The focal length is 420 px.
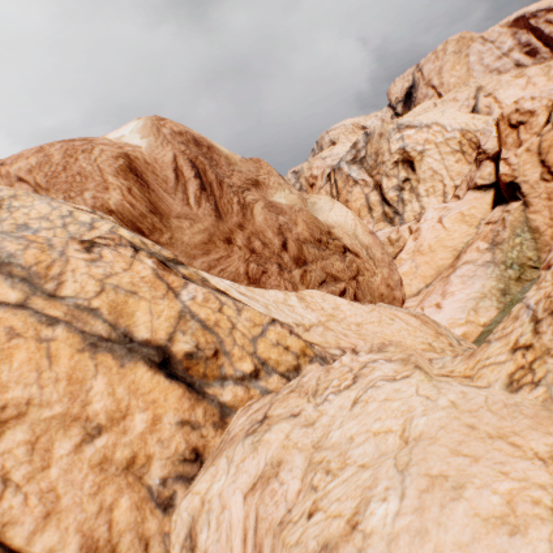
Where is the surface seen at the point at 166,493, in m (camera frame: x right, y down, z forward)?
(-1.43, 2.91, 6.24)

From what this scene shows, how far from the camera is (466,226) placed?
23571 millimetres

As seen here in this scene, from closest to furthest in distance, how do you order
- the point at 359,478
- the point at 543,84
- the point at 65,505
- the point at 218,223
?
the point at 359,478
the point at 65,505
the point at 218,223
the point at 543,84

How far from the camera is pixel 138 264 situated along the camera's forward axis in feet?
28.1

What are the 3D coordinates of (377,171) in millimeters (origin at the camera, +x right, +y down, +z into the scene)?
(9706, -10050, 37981)

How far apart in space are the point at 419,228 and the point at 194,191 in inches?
659

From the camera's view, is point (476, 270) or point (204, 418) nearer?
point (204, 418)

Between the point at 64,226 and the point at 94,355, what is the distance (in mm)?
3664

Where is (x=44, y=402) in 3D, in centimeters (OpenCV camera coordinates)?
(-295, 159, 610)

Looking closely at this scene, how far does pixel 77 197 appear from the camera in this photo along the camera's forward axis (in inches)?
464

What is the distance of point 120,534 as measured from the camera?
5.63 m

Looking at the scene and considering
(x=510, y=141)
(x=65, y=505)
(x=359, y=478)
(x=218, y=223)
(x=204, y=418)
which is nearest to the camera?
(x=359, y=478)

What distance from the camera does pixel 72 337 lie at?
6788mm

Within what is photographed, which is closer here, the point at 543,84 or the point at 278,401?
the point at 278,401

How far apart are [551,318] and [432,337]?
9.71 metres

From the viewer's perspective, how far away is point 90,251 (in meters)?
8.14

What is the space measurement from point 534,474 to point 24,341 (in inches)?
250

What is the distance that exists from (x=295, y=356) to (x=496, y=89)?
176 feet

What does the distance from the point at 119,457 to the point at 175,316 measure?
8.23 ft

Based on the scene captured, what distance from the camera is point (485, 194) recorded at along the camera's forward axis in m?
24.5

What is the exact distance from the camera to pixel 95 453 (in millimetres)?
6084

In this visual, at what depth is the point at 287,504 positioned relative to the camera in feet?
15.4

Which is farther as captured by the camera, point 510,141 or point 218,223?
point 510,141
